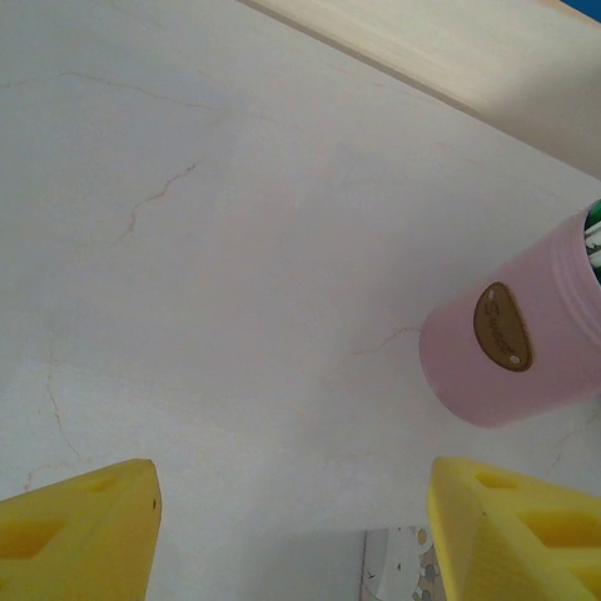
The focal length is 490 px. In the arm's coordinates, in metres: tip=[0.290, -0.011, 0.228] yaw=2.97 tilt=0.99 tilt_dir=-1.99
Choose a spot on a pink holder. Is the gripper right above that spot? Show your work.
Pink holder: pixel (523, 344)
Spot straight below the gripper: (158, 537)
Error right in the picture ≈ 0.190 m
Error up in the picture ≈ 0.100 m
Picture right, in the arm's axes = (cos(yaw), sin(yaw)) = (cos(2.97), sin(2.97)) = (-0.985, 0.171)
Picture up, in the arm's axes = (-sin(yaw), cos(yaw)) = (-0.171, -0.985)
Move = error right × picture right + error up × picture up = 0.190 × (-0.985, 0.171) + 0.100 × (-0.171, -0.985) = (-0.204, -0.066) m
Goal = tip + move = (0.290, -0.011) + (-0.204, -0.066) = (0.086, -0.077) m
Distance to move = √((-0.204)² + (-0.066)²) = 0.214 m
Lined up (within 0.02 m)? 0.214 ≥ 0.02, so no
